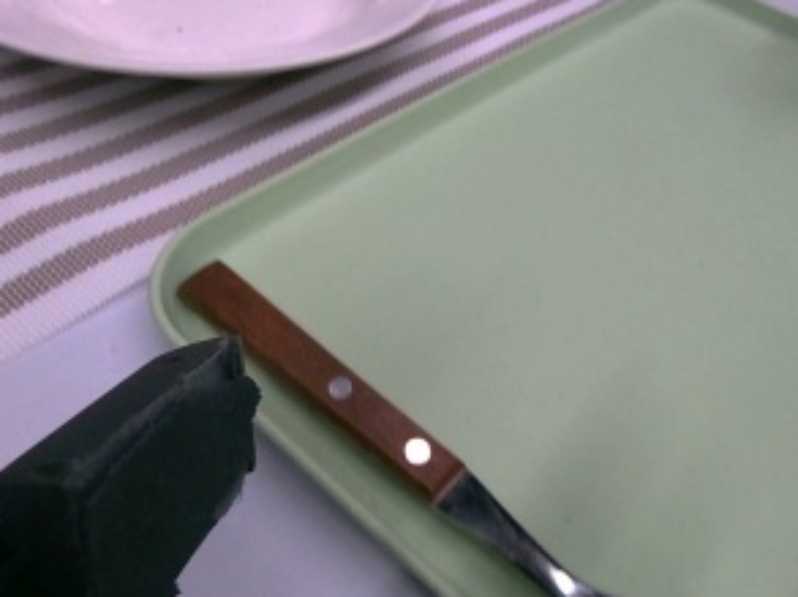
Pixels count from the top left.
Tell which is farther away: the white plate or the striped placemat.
the white plate
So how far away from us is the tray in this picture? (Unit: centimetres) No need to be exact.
22 centimeters
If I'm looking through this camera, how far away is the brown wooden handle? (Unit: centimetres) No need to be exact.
17 centimeters
